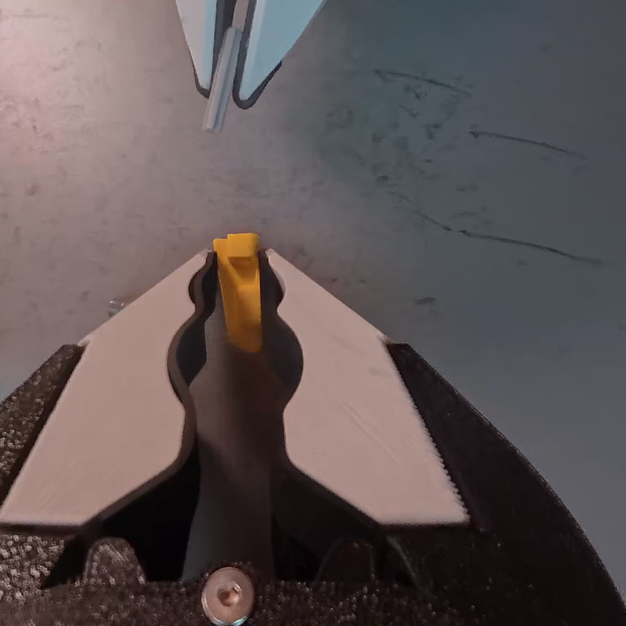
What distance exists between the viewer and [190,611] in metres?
0.050

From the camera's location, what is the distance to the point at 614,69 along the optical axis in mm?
179

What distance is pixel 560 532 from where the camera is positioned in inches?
2.74

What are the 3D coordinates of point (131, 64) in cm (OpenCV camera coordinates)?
(-7.1, -9.7, 16.8)

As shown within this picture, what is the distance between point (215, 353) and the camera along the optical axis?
0.487 ft

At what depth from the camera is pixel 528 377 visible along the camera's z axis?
0.154 meters

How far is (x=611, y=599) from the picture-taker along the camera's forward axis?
0.207 ft

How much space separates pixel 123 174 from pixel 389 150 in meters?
0.096

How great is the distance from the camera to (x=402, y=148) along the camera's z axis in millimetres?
168

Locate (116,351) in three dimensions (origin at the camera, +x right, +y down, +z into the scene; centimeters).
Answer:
(-4.1, 0.8, 8.9)

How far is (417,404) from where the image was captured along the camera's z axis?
0.285 ft

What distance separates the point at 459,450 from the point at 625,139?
5.81 inches

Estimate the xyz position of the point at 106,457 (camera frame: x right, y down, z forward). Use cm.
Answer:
(-3.3, 2.3, 6.8)

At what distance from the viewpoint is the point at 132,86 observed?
0.547 feet
